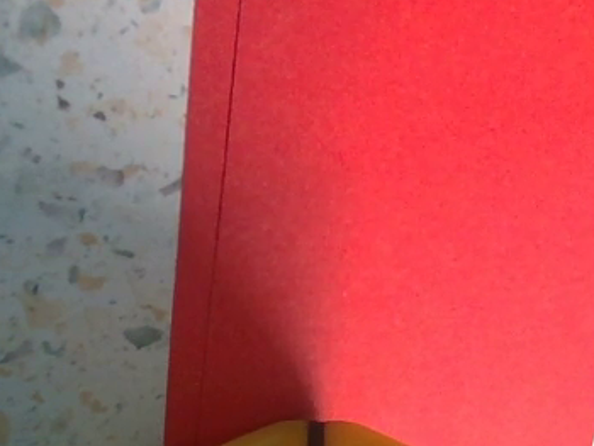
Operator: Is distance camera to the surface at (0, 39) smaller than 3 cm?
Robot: No
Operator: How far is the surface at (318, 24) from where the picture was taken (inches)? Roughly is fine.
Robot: 3 in
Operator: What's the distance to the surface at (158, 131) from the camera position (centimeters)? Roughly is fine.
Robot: 7 cm
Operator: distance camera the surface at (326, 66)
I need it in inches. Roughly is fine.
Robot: 3 in
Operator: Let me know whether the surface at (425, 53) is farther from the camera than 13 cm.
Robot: No
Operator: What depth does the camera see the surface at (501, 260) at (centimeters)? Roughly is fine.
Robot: 11 cm
